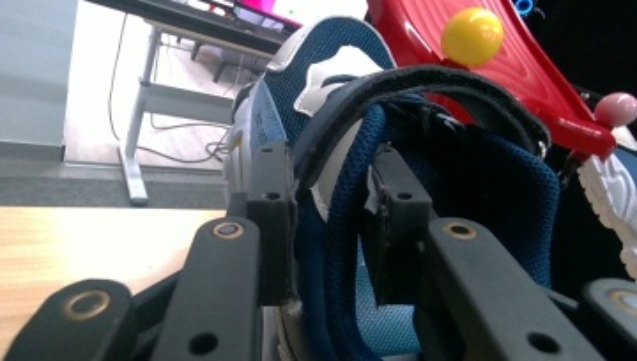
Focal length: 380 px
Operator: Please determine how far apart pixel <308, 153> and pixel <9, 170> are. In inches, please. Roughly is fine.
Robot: A straight line from pixel <308, 153> to pixel <9, 170> would be 68 in long.
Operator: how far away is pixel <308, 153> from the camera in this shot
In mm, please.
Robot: In this image, the depth of pixel <308, 153> is roughly 99 mm.
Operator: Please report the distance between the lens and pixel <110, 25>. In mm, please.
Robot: The estimated depth of pixel <110, 25> from the camera is 1974 mm.
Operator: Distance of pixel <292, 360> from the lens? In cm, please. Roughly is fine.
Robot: Pixel <292, 360> appears at a camera distance of 10 cm.
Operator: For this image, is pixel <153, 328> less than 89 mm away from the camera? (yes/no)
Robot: yes
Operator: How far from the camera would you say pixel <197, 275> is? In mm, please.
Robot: Relative to the camera, pixel <197, 275> sits at a depth of 62 mm.
